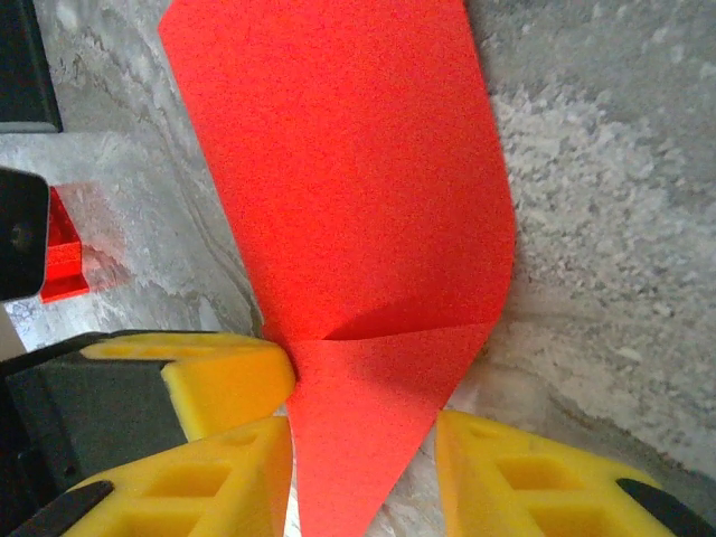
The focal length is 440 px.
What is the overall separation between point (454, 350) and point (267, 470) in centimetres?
4.5

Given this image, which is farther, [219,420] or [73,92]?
[73,92]

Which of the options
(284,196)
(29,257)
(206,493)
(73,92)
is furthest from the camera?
(73,92)

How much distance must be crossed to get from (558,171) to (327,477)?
0.395ft

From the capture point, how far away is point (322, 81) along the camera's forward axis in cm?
10.1

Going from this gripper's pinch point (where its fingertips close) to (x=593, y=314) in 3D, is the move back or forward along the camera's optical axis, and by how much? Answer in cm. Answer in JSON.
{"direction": "back", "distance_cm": 2.0}

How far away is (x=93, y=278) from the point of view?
326 millimetres

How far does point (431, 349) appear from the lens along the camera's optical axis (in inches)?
3.91

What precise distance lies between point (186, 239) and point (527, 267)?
150 mm

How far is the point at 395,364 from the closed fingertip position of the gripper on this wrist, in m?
0.021

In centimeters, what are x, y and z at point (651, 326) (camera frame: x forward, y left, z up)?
(6.7, -4.5, -0.9)

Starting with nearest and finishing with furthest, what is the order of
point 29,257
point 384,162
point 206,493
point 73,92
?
point 206,493 → point 384,162 → point 29,257 → point 73,92

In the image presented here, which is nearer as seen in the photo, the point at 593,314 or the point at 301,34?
the point at 593,314

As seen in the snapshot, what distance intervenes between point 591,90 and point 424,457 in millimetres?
91

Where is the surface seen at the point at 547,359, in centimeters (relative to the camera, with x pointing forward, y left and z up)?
(8.1, -3.5, -1.7)

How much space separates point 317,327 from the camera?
0.129 meters

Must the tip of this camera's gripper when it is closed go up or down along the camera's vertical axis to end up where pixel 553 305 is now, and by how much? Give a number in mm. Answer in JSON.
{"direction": "up", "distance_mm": 29}

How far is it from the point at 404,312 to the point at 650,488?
5.6cm

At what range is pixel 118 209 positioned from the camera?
0.796 feet

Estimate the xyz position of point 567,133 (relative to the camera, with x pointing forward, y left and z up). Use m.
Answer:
(0.069, -0.033, 0.022)

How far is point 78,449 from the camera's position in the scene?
0.397 ft

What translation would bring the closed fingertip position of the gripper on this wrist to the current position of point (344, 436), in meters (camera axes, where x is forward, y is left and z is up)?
(0.039, 0.006, -0.015)

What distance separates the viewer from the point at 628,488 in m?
0.060

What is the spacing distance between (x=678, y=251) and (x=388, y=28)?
6.4 centimetres

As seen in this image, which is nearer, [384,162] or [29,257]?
[384,162]

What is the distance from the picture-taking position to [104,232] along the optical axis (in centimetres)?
27.5

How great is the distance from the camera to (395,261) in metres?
0.100
